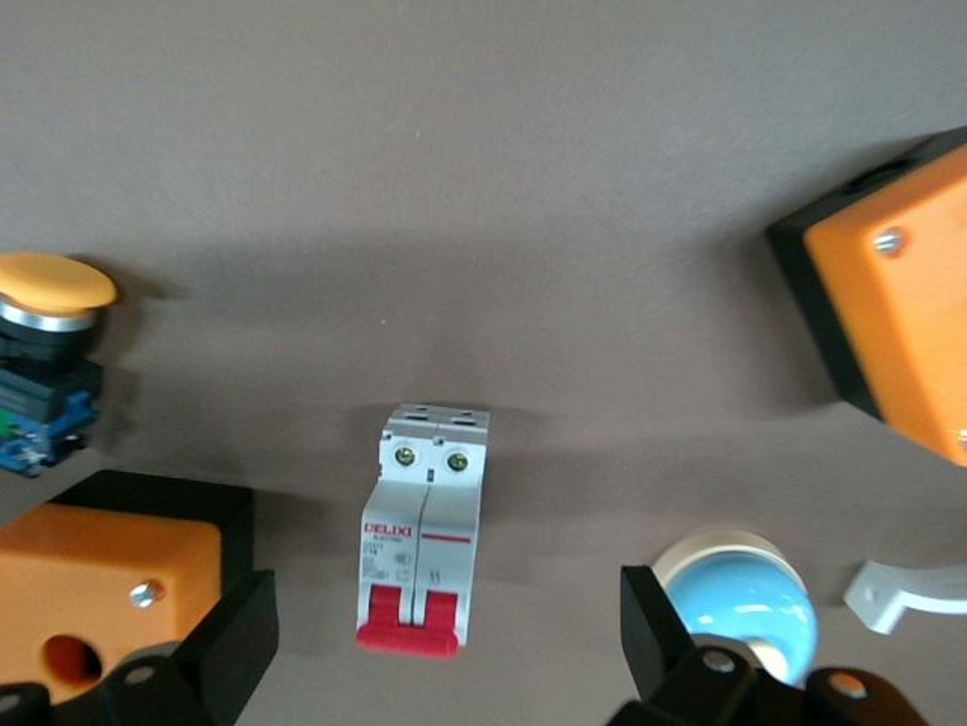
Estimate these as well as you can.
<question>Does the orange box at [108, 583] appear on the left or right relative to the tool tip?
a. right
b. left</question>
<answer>b</answer>
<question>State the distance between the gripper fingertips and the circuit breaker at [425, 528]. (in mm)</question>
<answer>19 mm</answer>
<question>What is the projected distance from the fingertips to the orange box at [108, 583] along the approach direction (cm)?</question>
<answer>2.3 cm</answer>
